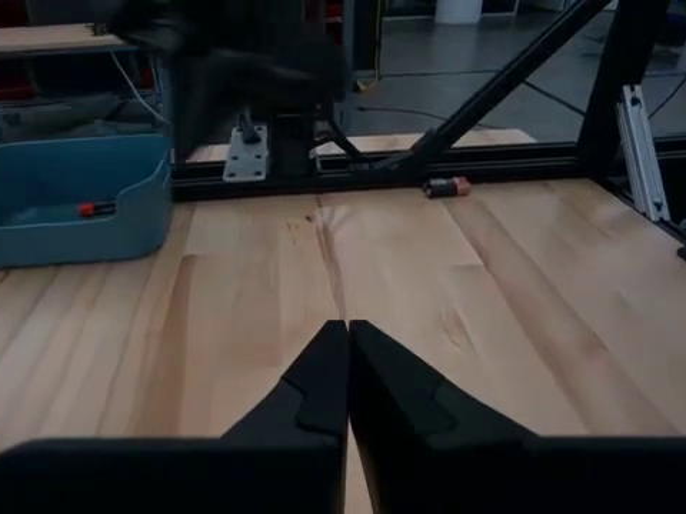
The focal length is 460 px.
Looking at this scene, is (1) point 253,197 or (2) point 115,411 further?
(1) point 253,197

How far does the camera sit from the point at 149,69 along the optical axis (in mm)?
2595

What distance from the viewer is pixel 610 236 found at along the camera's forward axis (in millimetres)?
474

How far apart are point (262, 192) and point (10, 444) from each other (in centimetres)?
35.2

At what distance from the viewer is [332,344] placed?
3.50 inches

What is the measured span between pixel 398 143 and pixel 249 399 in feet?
1.56

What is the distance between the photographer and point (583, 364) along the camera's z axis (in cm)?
33.0

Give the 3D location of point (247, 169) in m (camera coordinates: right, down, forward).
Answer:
(-0.116, -0.106, 0.552)

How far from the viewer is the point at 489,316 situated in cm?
36.9

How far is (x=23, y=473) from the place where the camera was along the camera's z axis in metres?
0.03

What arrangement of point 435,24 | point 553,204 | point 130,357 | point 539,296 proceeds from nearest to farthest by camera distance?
1. point 130,357
2. point 539,296
3. point 553,204
4. point 435,24

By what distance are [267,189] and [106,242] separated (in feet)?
0.64

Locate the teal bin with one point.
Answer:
(96,210)

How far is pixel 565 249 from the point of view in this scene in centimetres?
45.3

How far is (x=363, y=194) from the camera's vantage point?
545mm

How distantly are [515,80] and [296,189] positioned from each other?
0.27m

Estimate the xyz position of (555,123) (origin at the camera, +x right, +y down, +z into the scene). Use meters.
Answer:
(1.311, -0.832, 2.997)

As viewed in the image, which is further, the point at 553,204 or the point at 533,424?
the point at 553,204
